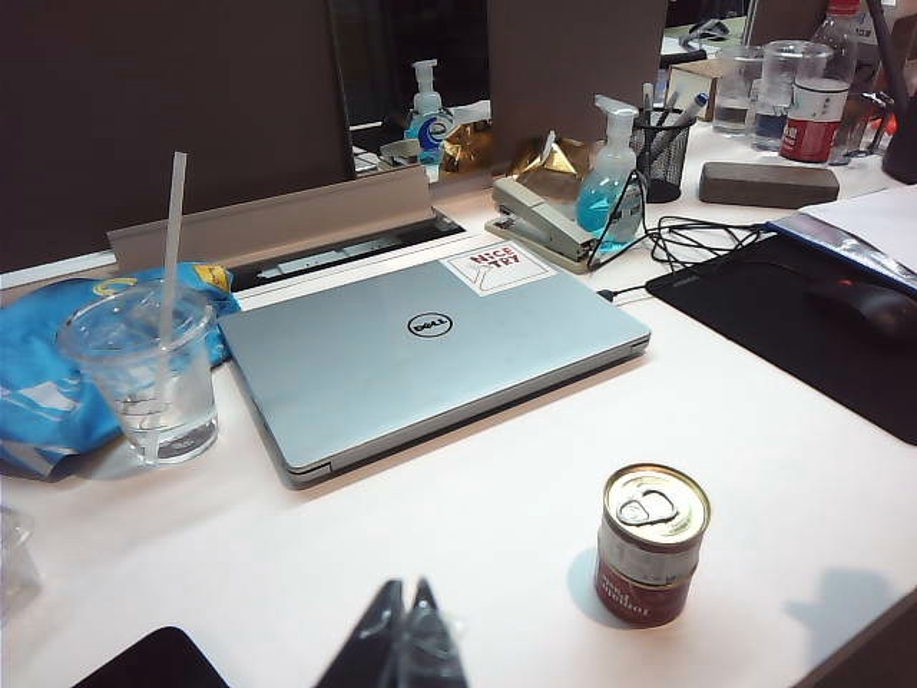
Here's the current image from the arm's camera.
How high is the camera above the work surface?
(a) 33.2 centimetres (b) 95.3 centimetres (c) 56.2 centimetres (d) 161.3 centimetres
a

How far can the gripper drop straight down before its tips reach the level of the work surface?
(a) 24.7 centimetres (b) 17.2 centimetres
a

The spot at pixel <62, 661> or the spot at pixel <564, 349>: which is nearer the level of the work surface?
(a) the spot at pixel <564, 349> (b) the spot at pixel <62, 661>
b

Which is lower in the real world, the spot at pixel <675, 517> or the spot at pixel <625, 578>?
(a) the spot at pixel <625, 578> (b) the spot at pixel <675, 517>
a

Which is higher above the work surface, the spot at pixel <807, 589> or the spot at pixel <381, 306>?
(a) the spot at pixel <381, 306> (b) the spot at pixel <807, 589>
a

